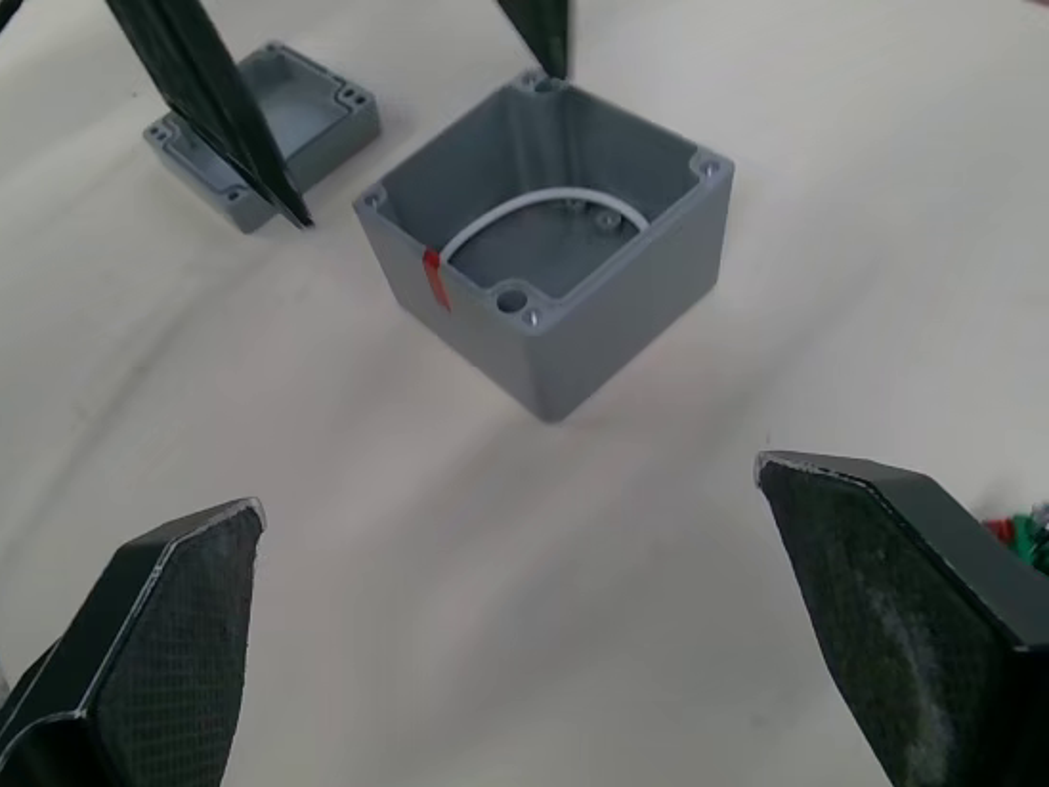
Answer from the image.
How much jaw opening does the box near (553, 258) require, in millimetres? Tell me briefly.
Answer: The box near (553, 258) has a width of 82 millimetres.
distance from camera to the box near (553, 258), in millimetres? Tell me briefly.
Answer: Looking through the camera, the box near (553, 258) is about 231 millimetres away.
